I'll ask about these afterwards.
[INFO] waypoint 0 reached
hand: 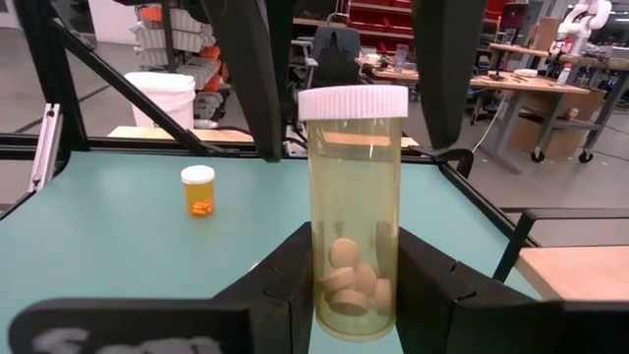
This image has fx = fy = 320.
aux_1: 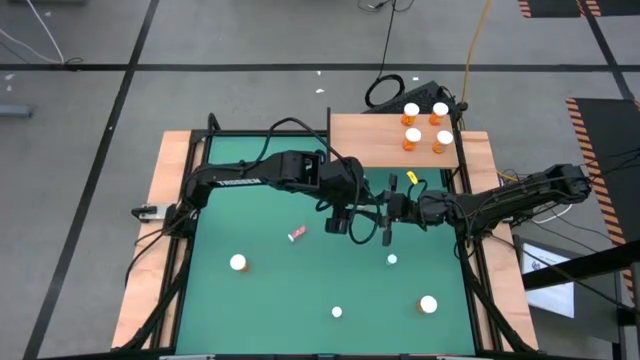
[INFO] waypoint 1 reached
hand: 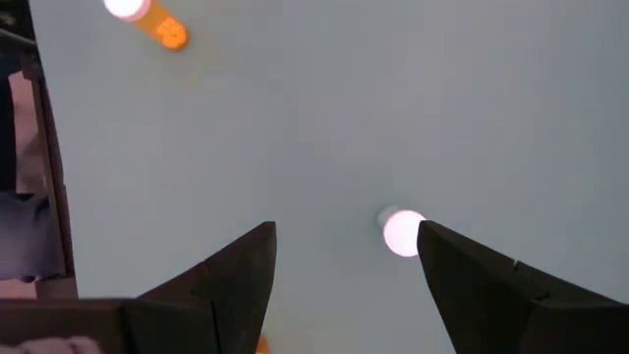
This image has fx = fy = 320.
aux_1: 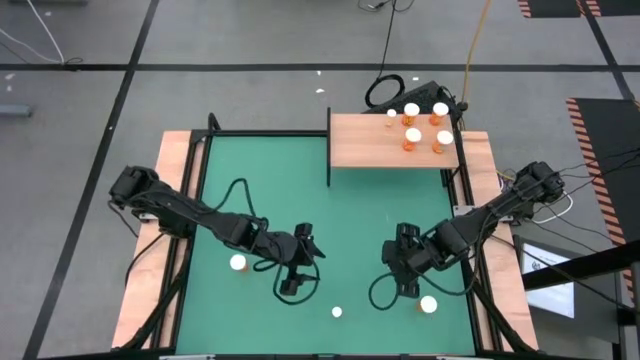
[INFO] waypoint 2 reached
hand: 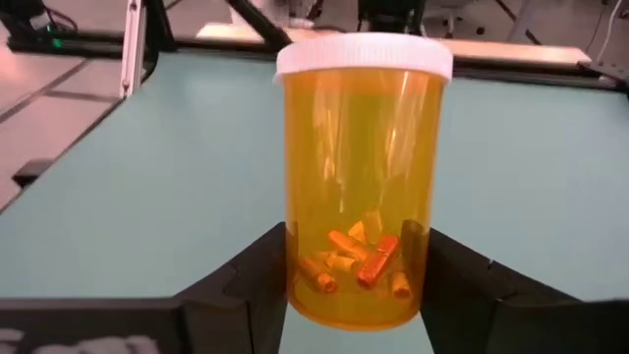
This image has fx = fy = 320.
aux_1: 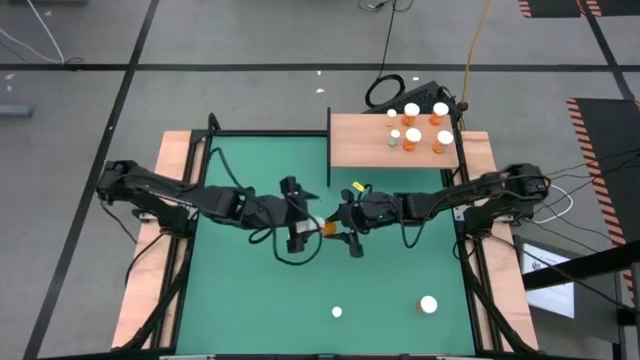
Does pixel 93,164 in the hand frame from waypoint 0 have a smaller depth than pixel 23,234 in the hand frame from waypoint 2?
no
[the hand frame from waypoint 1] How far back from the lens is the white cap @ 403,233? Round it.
0.2 meters
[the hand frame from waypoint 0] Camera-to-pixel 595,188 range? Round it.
2.7 meters
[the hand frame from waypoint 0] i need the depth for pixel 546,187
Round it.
2.7 meters
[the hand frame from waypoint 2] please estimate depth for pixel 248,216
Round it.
0.3 meters
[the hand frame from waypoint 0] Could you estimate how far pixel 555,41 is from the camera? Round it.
2.8 meters
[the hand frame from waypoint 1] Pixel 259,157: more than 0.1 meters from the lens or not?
yes
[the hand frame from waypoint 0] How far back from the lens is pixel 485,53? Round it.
3.7 meters
